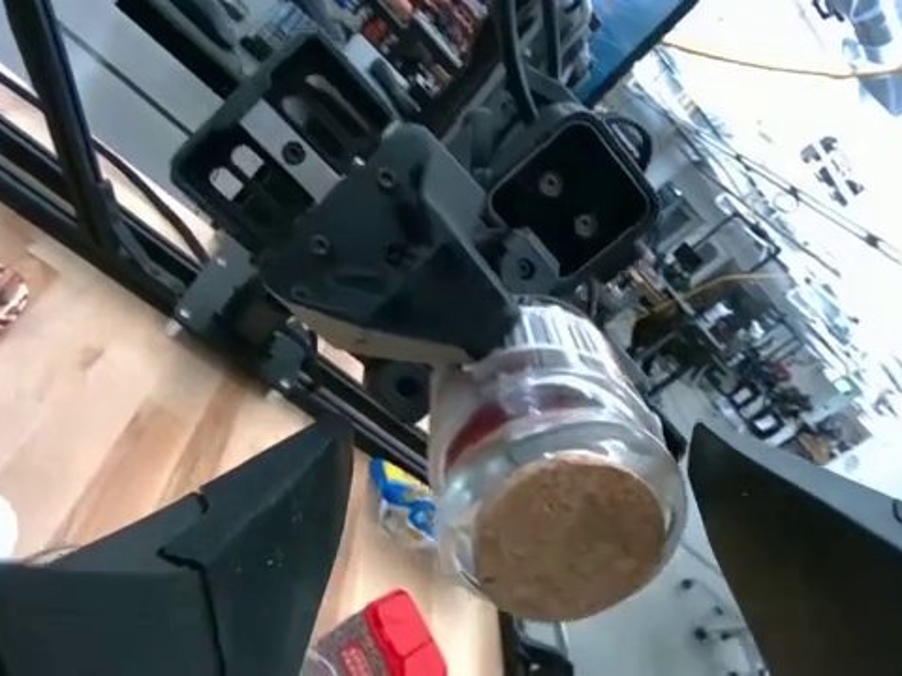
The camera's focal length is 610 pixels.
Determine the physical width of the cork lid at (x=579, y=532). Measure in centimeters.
approx. 2.9 cm
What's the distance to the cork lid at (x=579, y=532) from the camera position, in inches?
approx. 3.6 in
